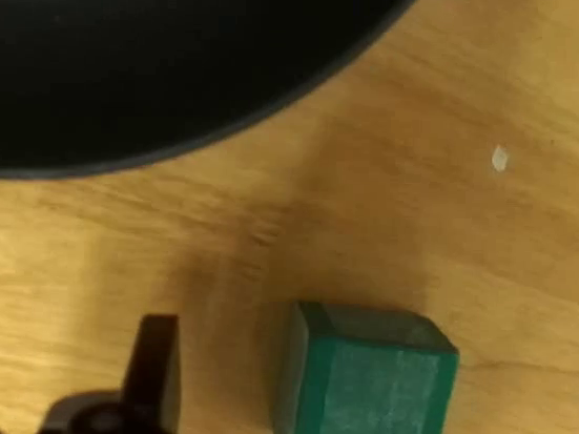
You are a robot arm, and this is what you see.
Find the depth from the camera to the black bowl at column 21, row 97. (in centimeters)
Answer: Approx. 15.1 cm.
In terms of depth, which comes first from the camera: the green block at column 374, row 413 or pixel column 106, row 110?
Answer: Pixel column 106, row 110.
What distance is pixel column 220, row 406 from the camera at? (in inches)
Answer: Approx. 8.2 in.
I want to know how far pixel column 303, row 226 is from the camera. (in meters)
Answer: Approx. 0.201 m.
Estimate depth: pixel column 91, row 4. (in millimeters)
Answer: Approx. 176 mm.
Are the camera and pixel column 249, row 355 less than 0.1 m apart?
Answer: No.
